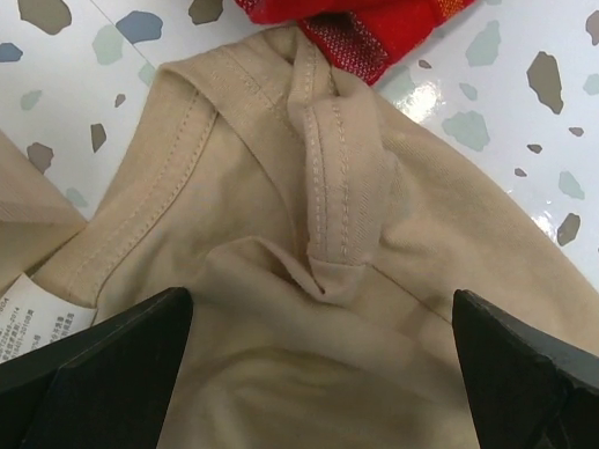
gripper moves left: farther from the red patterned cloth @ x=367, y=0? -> Yes
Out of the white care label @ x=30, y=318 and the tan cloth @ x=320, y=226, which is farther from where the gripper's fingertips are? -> white care label
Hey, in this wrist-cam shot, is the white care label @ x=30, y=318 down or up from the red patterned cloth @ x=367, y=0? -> down
